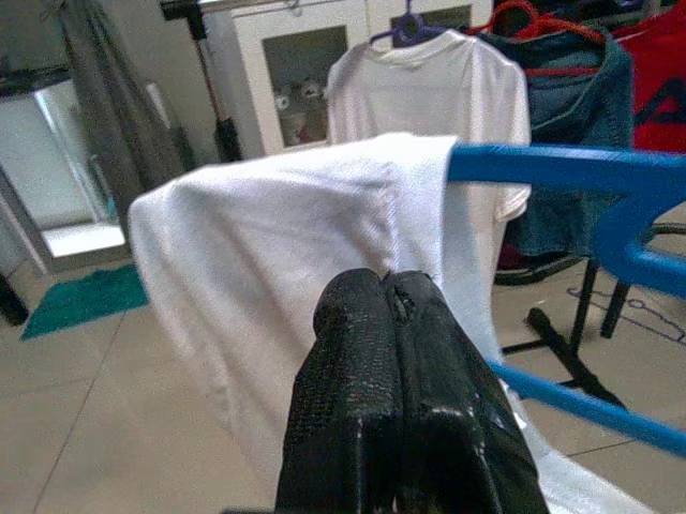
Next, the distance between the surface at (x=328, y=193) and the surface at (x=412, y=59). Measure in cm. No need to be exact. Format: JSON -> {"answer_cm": 63}
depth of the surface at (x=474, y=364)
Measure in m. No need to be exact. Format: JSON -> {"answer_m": 0.07}
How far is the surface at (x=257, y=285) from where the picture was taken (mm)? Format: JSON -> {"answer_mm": 141}
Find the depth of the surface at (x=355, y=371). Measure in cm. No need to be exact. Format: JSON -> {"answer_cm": 6}
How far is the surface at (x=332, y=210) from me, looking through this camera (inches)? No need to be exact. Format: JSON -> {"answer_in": 5}
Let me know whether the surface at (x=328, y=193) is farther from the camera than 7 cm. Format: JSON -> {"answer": true}
